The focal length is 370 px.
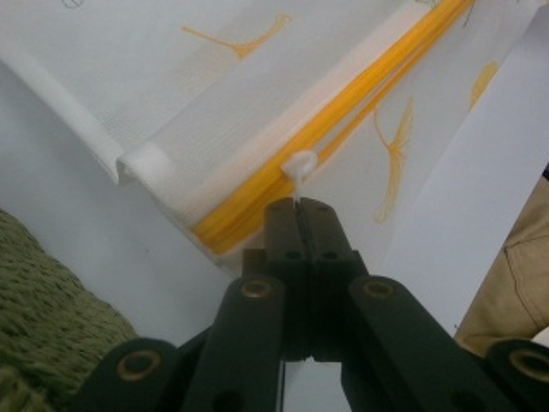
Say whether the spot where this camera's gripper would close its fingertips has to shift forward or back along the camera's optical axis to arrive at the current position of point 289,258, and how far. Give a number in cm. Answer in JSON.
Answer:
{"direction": "back", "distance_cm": 2.8}

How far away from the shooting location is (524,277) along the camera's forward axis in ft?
1.26

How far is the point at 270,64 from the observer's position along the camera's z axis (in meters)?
0.17

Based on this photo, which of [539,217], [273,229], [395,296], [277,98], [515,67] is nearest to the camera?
[395,296]

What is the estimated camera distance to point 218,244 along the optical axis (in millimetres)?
128

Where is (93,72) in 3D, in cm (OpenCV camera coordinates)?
(-9.1, -6.7, 18.2)

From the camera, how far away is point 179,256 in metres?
0.19

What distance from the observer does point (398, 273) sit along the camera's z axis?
0.23m

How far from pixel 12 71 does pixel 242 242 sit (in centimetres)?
14.2

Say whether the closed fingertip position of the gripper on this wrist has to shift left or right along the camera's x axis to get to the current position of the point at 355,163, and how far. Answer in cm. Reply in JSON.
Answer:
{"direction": "right", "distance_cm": 4.4}

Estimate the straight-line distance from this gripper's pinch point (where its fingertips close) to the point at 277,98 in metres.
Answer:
0.06

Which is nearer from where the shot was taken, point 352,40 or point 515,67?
point 352,40

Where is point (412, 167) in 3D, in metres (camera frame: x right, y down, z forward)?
(0.092, -0.026, 0.251)

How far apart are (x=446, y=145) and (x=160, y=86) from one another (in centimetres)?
19.9

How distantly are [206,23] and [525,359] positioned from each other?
217 millimetres

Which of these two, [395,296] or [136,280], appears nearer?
[395,296]

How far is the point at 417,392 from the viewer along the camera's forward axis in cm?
4.8

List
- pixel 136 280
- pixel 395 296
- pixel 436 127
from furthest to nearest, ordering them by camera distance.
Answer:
1. pixel 436 127
2. pixel 136 280
3. pixel 395 296

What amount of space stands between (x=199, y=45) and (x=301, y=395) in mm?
199

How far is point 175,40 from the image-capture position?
0.668 feet

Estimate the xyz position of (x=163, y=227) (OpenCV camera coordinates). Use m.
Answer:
(-0.056, 0.011, 0.185)

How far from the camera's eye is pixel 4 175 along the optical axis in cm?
16.2

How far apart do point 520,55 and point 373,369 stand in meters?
0.35

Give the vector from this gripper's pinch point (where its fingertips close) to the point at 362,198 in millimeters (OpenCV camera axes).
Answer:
(48, -12, 116)

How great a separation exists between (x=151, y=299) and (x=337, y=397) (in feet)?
0.38

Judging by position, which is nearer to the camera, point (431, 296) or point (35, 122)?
point (35, 122)

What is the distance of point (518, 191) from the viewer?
291mm
